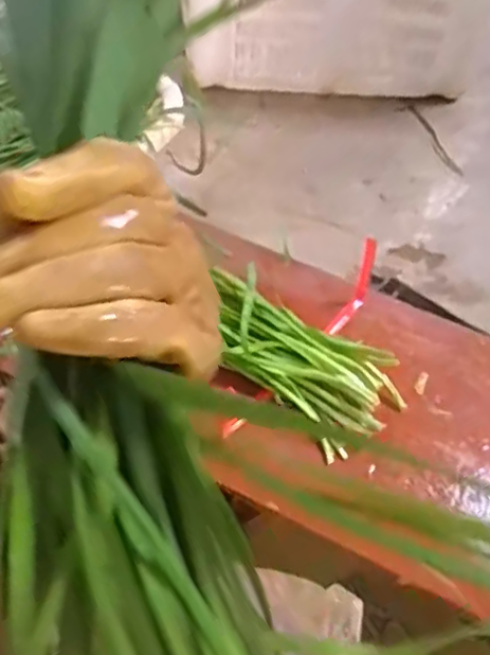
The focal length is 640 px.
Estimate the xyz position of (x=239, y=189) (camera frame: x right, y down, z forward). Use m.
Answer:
(-0.018, -0.254, 1.357)

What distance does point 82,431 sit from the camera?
0.217m

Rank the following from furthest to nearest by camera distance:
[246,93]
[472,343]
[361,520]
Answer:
[246,93] → [472,343] → [361,520]

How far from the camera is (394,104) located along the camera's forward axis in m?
1.565

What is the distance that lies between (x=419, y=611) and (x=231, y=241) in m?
0.462

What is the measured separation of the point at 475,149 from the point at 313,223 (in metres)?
0.403

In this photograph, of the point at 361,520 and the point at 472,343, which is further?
the point at 472,343

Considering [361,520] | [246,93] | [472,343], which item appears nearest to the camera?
[361,520]

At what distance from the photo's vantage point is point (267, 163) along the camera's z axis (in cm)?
140.1

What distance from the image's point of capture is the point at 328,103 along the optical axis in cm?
153.3

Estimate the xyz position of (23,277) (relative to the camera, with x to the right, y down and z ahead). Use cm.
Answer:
(-7.1, -1.4, 20.6)

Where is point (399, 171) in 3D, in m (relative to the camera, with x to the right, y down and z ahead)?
(0.297, -0.287, 1.404)

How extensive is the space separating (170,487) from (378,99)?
4.798ft

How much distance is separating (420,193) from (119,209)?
1.222 metres

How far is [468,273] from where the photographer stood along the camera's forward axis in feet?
4.107

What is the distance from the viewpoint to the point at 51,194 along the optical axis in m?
0.207

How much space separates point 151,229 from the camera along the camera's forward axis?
233 mm

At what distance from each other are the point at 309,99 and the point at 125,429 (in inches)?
55.60

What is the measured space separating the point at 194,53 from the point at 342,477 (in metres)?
1.110

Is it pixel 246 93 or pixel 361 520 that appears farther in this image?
pixel 246 93

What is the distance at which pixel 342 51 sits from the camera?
4.843ft

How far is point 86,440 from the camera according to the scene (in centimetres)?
21.8
